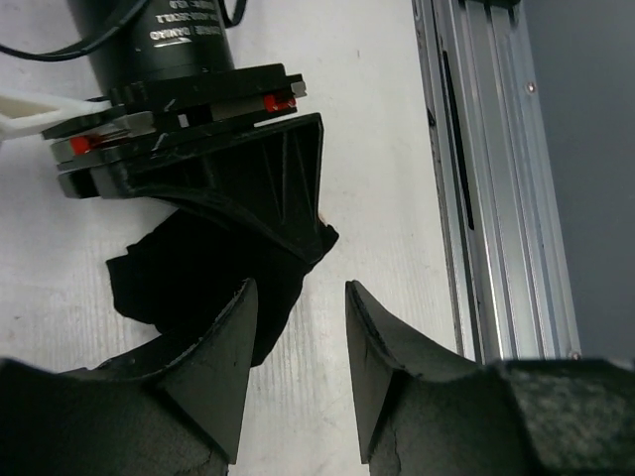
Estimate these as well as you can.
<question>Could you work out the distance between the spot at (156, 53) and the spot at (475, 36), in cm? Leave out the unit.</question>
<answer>30.6</answer>
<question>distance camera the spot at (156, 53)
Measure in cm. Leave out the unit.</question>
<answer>14.0</answer>
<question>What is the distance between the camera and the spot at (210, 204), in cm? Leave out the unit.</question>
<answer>16.0</answer>
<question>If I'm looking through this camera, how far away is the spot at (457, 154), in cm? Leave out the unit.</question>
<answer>32.2</answer>
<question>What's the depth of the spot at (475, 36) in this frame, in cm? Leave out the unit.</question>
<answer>34.2</answer>
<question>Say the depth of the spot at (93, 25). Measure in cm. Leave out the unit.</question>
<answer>14.0</answer>
